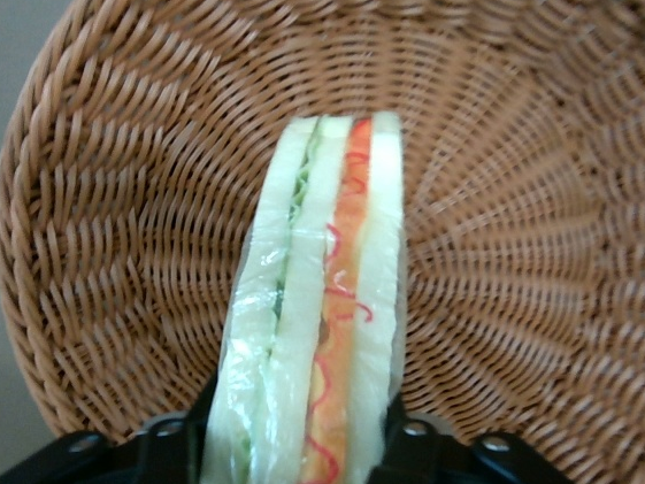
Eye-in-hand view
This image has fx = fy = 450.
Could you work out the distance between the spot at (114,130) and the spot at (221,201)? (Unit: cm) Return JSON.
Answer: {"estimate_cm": 5.2}
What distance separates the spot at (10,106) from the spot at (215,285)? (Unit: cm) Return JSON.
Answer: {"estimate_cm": 13.0}
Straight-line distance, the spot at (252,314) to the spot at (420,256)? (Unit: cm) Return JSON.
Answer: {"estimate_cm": 9.9}
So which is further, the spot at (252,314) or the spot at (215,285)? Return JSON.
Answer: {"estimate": "spot at (215,285)"}
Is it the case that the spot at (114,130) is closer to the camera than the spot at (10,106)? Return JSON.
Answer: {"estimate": true}
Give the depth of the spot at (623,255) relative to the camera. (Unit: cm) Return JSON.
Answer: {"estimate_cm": 19.5}
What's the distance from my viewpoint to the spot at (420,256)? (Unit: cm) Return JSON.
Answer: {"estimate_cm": 20.6}
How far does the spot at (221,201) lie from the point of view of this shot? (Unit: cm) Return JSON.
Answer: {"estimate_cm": 20.9}
